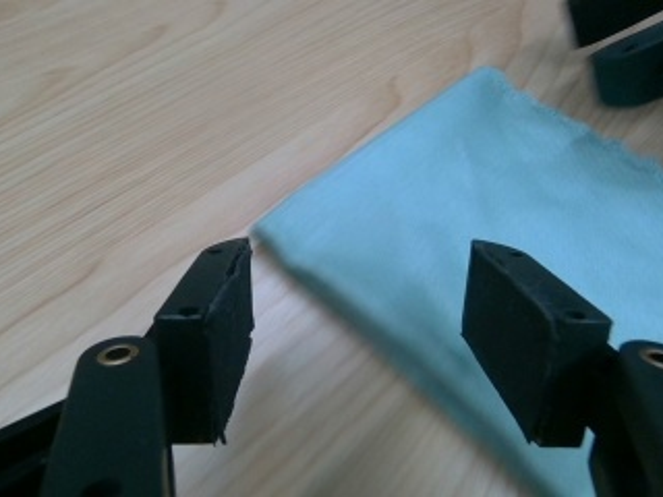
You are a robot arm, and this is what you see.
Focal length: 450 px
Query: How far is point 386,469 to point 440,454 in inches?
Result: 0.5
Query: Range to point 659,330 in inches?
Result: 5.2
Query: How far is point 75,276 from where the picture was taken in inches?
Result: 5.1
Query: Point 386,469 — depth in inches?
Result: 4.2
